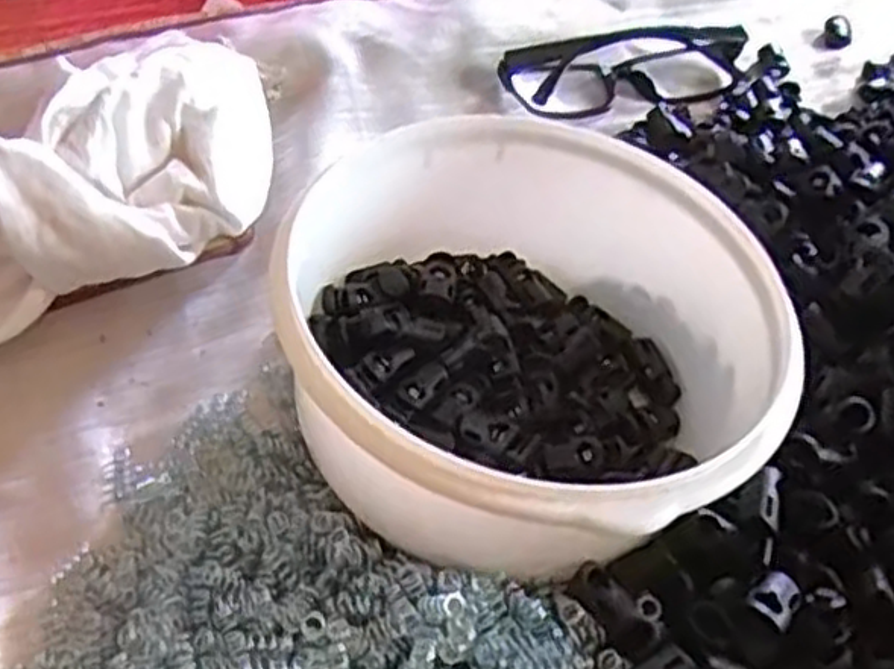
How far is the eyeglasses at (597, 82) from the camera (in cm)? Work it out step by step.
Endpoints: (497, 76), (747, 42)
Physical size ~ 12.9 cm
Apparent size = sqrt((747 - 497)**2 + (76 - 42)**2) = 252 px
Focal length ~ 950 px
Distance = focal length * physical size / apparent size = 950 * 12.9 / 252 = 48.6 cm
